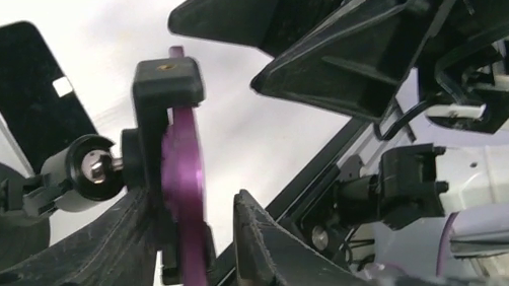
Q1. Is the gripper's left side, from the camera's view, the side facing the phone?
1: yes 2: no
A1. 1

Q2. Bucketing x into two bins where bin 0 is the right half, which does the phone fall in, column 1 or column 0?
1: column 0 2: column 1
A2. 2

